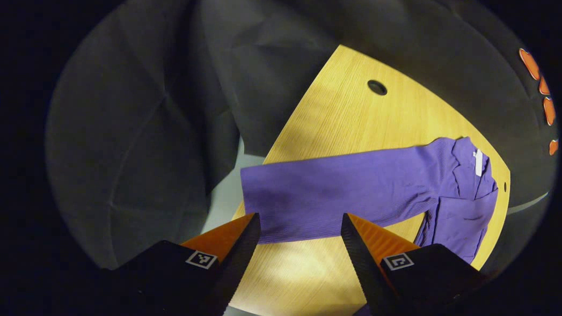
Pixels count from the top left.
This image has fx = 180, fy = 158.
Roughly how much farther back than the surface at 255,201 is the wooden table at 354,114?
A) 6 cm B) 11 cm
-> A
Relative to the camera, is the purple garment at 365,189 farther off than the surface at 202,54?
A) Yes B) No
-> B
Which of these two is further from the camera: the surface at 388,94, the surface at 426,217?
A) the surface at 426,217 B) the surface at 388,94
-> B
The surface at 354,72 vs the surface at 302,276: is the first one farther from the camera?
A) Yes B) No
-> A
